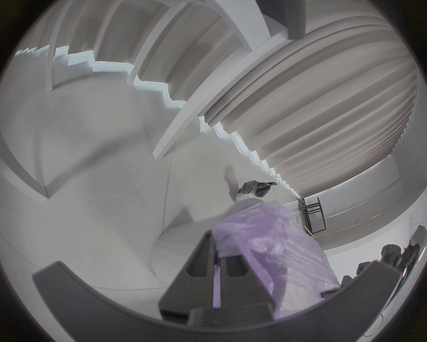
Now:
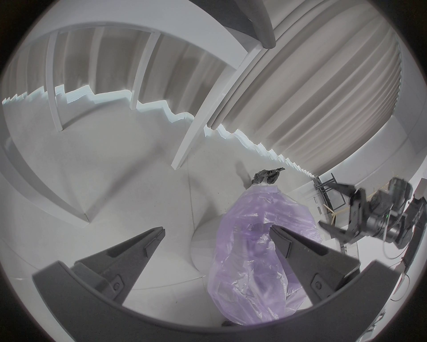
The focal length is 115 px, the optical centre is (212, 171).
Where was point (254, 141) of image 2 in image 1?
[249, 148]
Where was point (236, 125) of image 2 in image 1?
[235, 126]
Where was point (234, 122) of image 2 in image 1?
[233, 123]
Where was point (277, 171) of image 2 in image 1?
[269, 185]
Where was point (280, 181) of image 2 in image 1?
[268, 196]
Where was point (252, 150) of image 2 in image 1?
[245, 157]
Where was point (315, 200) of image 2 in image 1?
[297, 220]
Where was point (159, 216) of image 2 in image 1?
[124, 208]
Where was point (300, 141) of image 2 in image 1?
[295, 159]
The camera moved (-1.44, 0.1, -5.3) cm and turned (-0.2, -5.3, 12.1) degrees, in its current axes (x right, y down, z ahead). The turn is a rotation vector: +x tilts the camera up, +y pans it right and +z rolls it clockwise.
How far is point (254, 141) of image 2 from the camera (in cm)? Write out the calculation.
In image 1: (249, 148)
Lens distortion: small
Without the rotation = (249, 148) rotated by (0.2, 5.3, -12.1) degrees = (255, 138)
Parallax in y = 138 − 141 = -3 px, too small to triangulate
Depth by eye ≈ 84.3 cm
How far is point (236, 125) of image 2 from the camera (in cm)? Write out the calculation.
In image 1: (235, 126)
Lens distortion: small
Without the rotation = (235, 126) rotated by (0.2, 5.3, -12.1) degrees = (236, 120)
Parallax in y = 120 − 125 = -5 px, too small to triangulate
Depth by eye ≈ 70.4 cm
